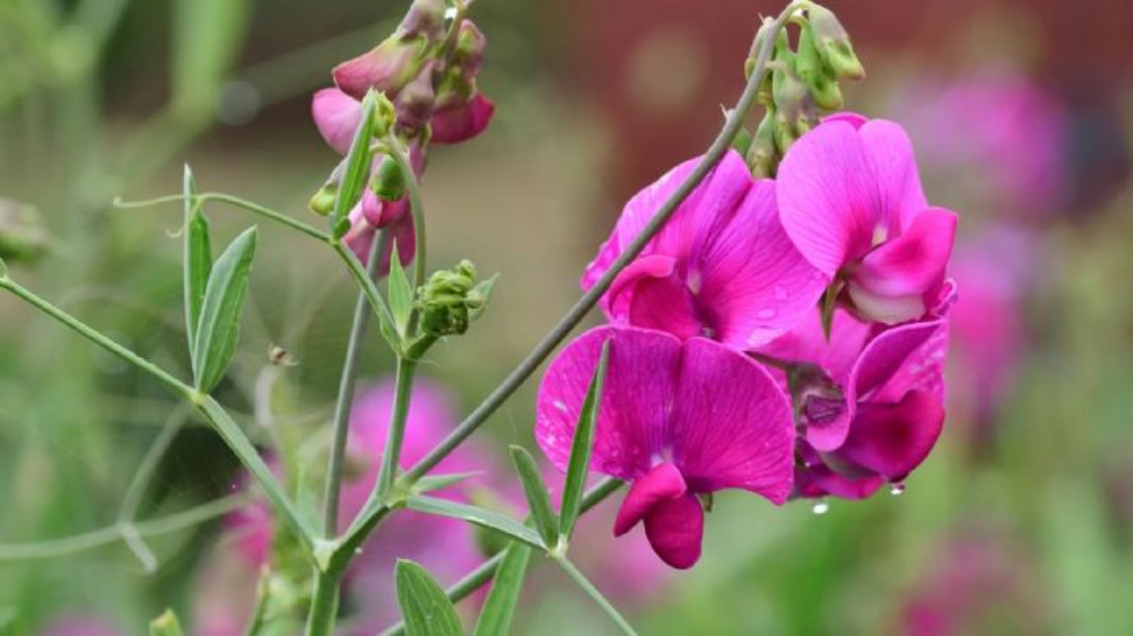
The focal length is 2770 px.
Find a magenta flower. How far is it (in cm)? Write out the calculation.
Pixel: (671, 427)
Endpoints: (548, 373), (790, 480)
Size in the image = √((790 − 548)² + (480 − 373)²) = 265 px
True size ≈ 3.0 cm
Distance from the camera = focal length × true size ÷ size in the image = 2770 × 3.0 ÷ 265 = 31.4 cm
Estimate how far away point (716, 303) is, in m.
0.322
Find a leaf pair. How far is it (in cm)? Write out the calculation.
Pixel: (213, 292)
Endpoints: (186, 166), (214, 388)
Size in the image = √((214 − 186)² + (388 − 166)²) = 224 px
True size ≈ 2.5 cm
Distance from the camera = focal length × true size ÷ size in the image = 2770 × 2.5 ÷ 224 = 30.9 cm
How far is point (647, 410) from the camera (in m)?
0.316
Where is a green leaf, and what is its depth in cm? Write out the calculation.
Pixel: (583, 447)
Endpoints: (564, 536), (606, 340)
Size in the image = √((606 − 564)² + (536 − 340)²) = 200 px
True size ≈ 2.2 cm
Distance from the camera = focal length × true size ÷ size in the image = 2770 × 2.2 ÷ 200 = 30.5 cm
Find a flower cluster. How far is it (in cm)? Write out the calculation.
Pixel: (767, 334)
Endpoints: (616, 523), (918, 186)
Size in the image = √((918 − 616)² + (523 − 186)²) = 453 px
True size ≈ 5.2 cm
Distance from the camera = focal length × true size ÷ size in the image = 2770 × 5.2 ÷ 453 = 31.8 cm
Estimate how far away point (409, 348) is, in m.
0.313
